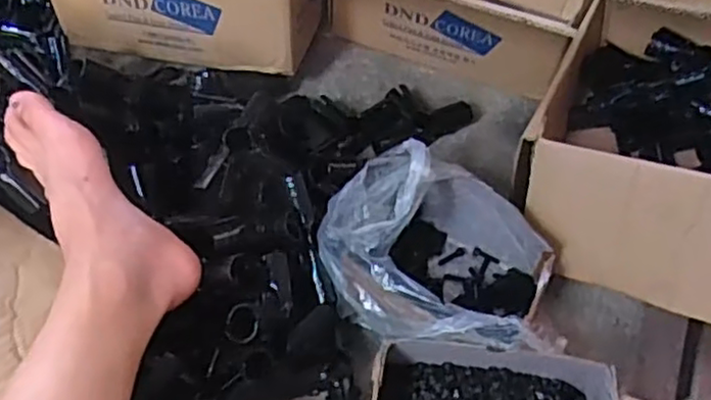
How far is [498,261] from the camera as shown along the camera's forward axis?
2.587 feet

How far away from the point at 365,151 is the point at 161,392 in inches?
15.23

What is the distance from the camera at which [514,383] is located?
66.0 centimetres

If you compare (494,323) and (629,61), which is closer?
(494,323)

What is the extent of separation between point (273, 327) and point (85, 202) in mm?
199

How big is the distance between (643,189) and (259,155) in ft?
1.257

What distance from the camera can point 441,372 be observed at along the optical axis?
2.165 ft

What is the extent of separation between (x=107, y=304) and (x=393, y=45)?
56.5 cm

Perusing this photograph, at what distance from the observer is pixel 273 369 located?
0.644 metres

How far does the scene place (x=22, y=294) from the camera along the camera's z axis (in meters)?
0.620

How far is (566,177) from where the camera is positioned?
0.726m

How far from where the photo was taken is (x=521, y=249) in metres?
0.764

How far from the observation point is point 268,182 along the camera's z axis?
0.714 metres

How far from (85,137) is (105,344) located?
19.3cm

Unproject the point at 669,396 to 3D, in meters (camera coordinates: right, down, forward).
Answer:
(0.317, 0.199, 0.713)

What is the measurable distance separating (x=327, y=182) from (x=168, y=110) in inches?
7.55

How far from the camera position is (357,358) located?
2.305 feet

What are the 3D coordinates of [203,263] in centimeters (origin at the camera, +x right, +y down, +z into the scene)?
(-14.4, 6.1, 66.9)

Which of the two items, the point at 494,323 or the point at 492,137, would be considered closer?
the point at 494,323

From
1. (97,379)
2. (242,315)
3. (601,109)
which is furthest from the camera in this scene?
(601,109)

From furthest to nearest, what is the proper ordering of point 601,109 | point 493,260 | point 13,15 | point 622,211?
point 13,15 → point 601,109 → point 493,260 → point 622,211

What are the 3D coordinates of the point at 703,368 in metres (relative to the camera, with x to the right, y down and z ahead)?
(0.343, 0.167, 0.695)

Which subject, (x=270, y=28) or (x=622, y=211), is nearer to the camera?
(x=622, y=211)
